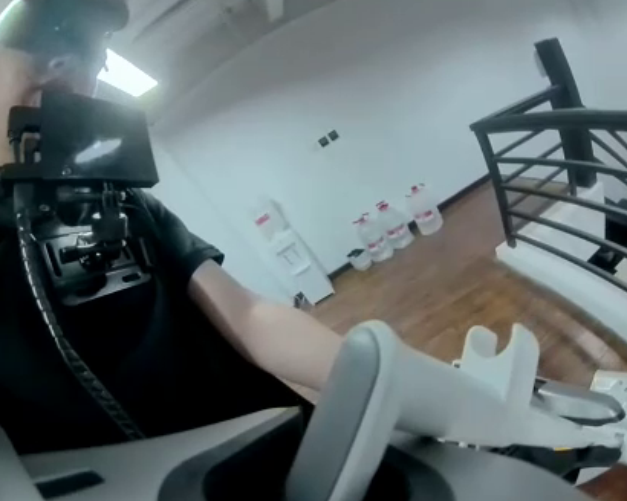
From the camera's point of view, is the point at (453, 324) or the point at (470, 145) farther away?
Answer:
The point at (470, 145), it's more distant.
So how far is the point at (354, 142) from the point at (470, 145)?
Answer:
About 4.6ft apart.
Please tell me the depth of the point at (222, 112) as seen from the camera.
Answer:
I'd estimate 7.0ft.
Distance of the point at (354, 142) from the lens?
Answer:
I'd estimate 7.7ft.
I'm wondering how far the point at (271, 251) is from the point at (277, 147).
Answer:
They're about 3.5ft apart.
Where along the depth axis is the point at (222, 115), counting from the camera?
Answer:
About 7.0ft.
